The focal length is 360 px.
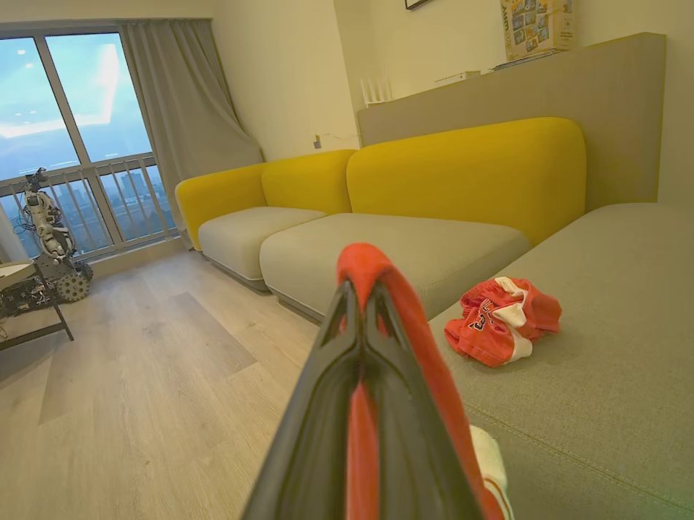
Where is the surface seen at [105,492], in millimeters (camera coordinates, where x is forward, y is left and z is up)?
(941, 631, -607)

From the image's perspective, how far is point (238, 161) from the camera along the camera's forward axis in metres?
3.543

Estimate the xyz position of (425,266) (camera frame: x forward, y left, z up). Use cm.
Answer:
(96.1, -21.4, -1.8)

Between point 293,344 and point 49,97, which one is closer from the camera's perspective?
point 293,344

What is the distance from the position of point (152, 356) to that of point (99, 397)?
0.263 metres

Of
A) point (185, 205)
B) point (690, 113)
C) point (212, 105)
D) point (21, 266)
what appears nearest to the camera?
point (690, 113)

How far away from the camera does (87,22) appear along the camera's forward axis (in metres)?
2.918

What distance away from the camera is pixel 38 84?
9.746ft

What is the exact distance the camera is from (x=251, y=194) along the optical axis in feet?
9.815

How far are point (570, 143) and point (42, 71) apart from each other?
4000 millimetres

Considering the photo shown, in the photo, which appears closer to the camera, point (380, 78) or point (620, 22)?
point (620, 22)

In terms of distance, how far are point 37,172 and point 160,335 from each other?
1945mm

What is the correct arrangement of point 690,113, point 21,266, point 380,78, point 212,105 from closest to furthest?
point 690,113
point 21,266
point 380,78
point 212,105

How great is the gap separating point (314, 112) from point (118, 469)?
91.71 inches

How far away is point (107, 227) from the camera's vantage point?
3443mm

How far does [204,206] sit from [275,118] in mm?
979

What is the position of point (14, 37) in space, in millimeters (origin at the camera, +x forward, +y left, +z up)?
(2816, 2731, 1825)

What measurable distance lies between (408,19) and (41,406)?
8.578ft

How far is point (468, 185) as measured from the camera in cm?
132.4

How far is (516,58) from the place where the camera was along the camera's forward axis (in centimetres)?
141.9

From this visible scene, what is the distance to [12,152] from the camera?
295.3cm

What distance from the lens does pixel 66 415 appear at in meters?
1.313

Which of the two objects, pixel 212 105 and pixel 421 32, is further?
pixel 212 105
